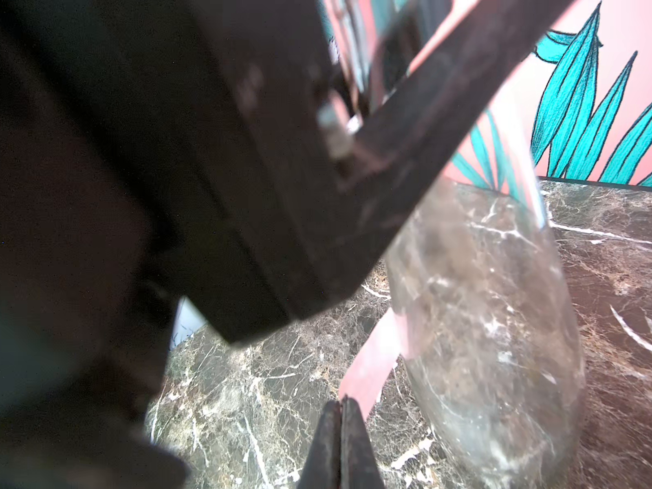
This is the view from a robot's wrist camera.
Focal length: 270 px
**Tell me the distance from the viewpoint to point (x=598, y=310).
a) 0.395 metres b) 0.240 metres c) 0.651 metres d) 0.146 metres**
b) 0.240 metres

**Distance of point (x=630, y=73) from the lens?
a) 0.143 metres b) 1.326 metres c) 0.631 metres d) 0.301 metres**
d) 0.301 metres

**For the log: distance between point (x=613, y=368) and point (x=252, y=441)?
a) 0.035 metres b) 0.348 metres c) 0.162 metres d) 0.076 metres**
b) 0.348 metres

